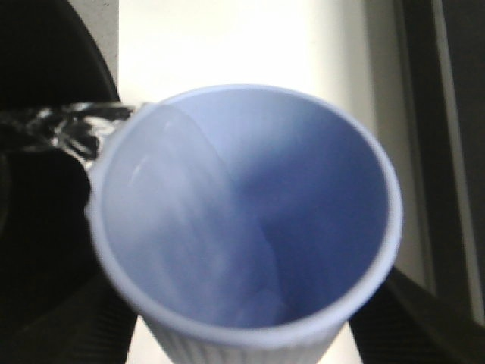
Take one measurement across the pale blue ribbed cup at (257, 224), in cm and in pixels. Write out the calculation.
Real span: about 7.9 cm
Endpoints: (90, 224), (401, 224)
Span in pixels = 401 - 90 = 311 px
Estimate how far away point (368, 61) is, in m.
0.347
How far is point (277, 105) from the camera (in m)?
0.143
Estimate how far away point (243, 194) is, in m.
0.167
